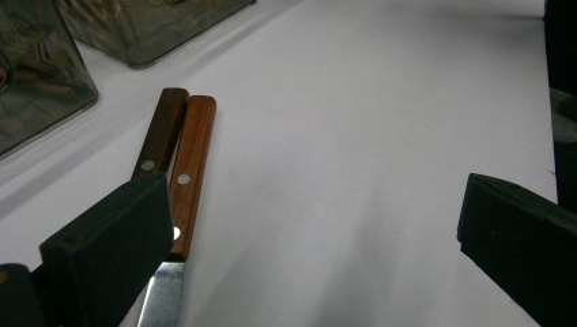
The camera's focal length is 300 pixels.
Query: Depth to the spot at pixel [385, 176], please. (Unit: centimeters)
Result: I'd say 16.8 cm.
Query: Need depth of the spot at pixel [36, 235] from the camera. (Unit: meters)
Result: Estimated at 0.127 m.
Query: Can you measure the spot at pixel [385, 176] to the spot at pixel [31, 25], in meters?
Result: ~0.189 m
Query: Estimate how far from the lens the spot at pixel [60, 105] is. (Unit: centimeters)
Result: 16.1 cm.
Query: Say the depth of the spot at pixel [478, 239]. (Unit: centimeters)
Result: Depth: 7.6 cm.
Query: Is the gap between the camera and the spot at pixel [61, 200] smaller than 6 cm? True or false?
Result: false
